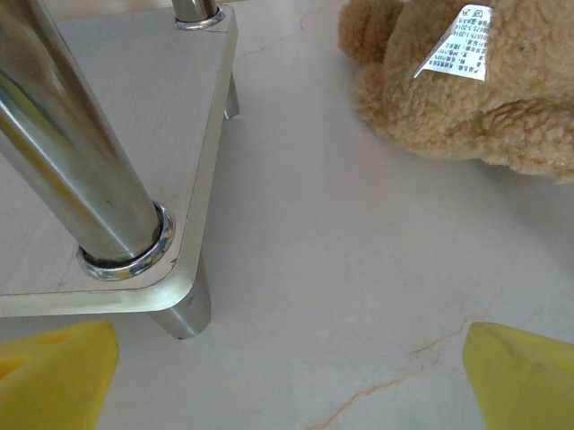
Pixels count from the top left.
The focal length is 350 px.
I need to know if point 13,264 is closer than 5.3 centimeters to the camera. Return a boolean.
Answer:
false
